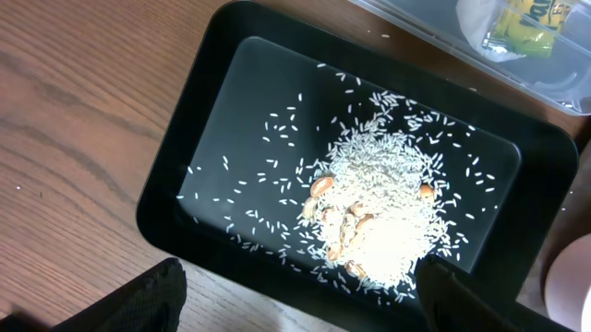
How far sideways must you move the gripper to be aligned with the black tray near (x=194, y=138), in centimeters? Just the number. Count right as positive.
-8.4
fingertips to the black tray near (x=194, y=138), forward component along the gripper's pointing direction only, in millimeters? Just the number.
160
